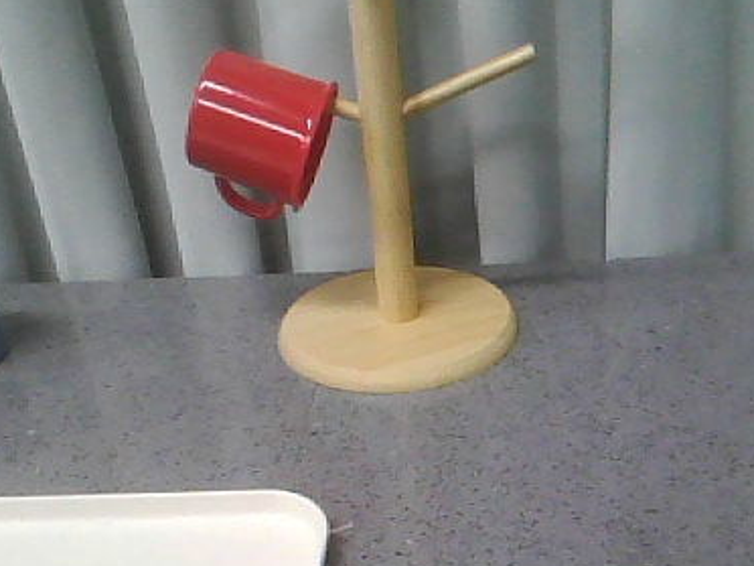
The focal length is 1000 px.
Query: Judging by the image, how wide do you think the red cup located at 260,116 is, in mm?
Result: 71 mm
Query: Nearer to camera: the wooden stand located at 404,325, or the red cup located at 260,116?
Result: the red cup
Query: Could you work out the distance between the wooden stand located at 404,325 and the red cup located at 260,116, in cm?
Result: 15.2 cm
